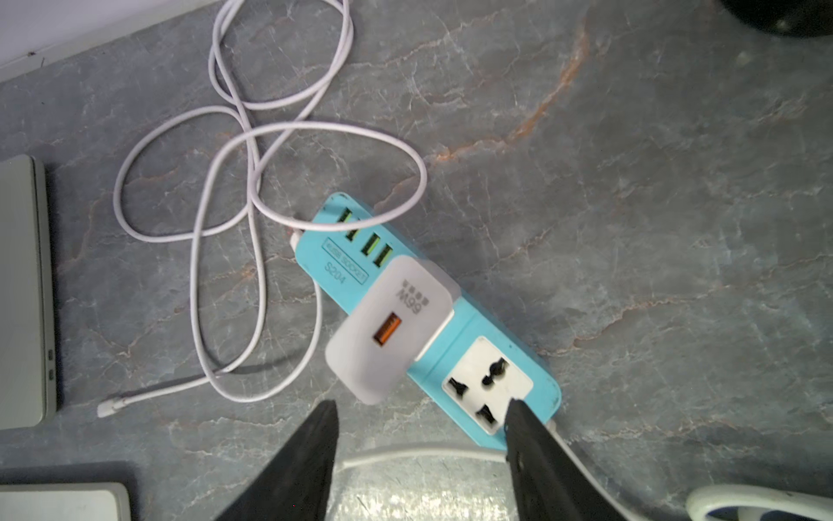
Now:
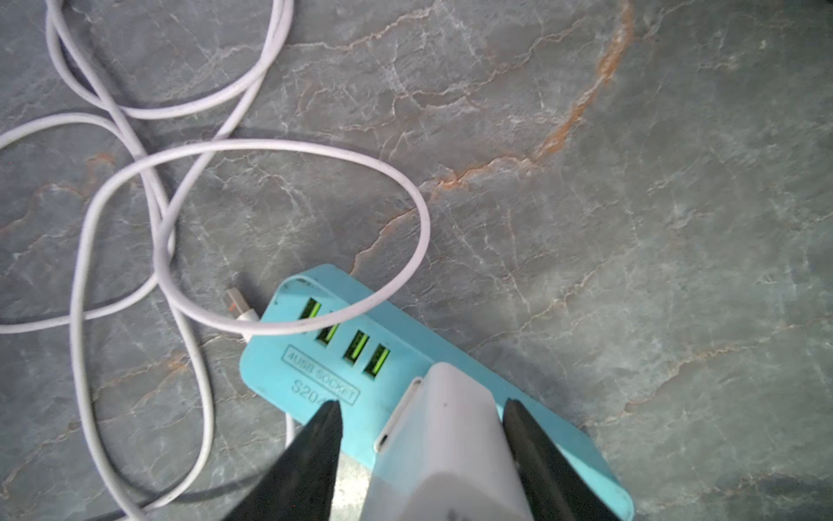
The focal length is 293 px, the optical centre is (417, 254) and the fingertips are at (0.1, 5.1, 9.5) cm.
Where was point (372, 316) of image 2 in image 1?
[383, 225]
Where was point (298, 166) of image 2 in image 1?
[343, 142]
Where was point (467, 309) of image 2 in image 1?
[450, 250]
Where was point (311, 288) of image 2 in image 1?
[347, 201]
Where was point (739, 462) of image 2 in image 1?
[680, 405]
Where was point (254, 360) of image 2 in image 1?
[303, 246]
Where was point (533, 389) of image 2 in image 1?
[497, 318]
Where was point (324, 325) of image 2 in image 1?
[352, 228]
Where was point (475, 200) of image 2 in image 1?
[462, 169]
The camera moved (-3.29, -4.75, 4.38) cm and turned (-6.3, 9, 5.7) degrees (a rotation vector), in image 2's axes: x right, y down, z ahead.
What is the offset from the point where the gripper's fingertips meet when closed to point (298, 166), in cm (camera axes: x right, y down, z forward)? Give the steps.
Match in image 1: (343, 142)
Lens distortion: small, but non-square pixels can throw off triangulation
Depth by eye: about 13.8 cm
Right of the camera: about -5.6 cm
Down from the camera: about -3.9 cm
Offset = (right, down, depth) - fingertips = (-5.6, -3.9, 13.8) - (0.1, 5.1, 9.5) = (-5.7, -9.0, 4.3) cm
Is that point where the fingertips would close? no
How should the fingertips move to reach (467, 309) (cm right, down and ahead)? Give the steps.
Match in image 1: (450, 250)
Lens distortion: small
With the camera's turn undone = (450, 250) rotated by (6.3, -9, -5.7) degrees = (402, 217)
Shift in y = 217 - 309 = -92 px
Pixels from centre = 217 - 254 = -37 px
Depth = (focal length * move down - pixels from centre * move ahead) / shift = (293 * (-4.75) - (-37) * 4.38) / (-92) = (-1391.75 - (-162.06)) / (-92) = -1229.69 / (-92) = 13.4 cm
Right of the camera = (x - centre x) * depth / focal length = (467 - 417) * 13.4 / 293 = 2.3 cm
Down from the camera = (y - centre y) * depth / focal length = (309 - 254) * 13.4 / 293 = 2.5 cm
Offset = (right, down, depth) - fingertips = (2.3, 2.5, 13.4) - (0.1, 5.1, 9.5) = (2.2, -2.6, 3.9) cm
Is that point where the fingertips would close? no
